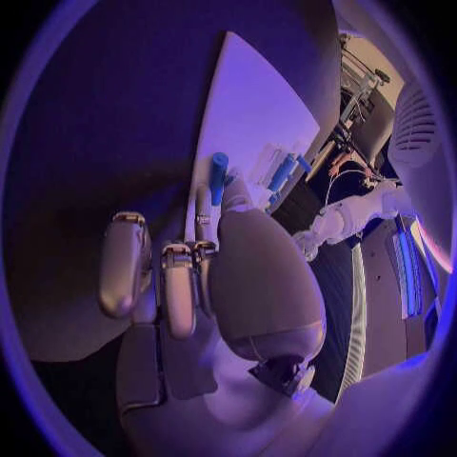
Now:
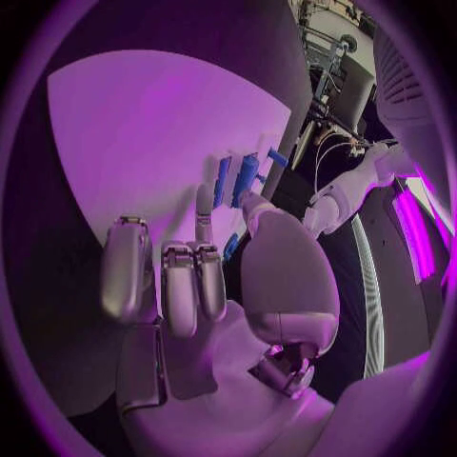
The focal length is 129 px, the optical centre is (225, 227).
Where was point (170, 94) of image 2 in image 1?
[266, 93]
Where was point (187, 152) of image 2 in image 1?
[259, 134]
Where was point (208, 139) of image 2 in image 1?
[271, 131]
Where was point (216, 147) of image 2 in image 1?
[273, 139]
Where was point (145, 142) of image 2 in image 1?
[245, 114]
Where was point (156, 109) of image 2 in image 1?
[257, 97]
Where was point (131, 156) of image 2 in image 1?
[236, 119]
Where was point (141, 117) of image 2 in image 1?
[249, 98]
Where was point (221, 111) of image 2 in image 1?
[283, 116]
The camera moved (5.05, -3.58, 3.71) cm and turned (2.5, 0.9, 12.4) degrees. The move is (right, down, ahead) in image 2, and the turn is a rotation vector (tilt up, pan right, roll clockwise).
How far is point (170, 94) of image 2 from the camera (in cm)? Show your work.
In image 1: (266, 93)
Lens distortion: too large to triangulate
Depth ≈ 6.2 cm
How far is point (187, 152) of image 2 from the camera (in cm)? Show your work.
In image 1: (259, 134)
Lens distortion: too large to triangulate
Depth ≈ 9.8 cm
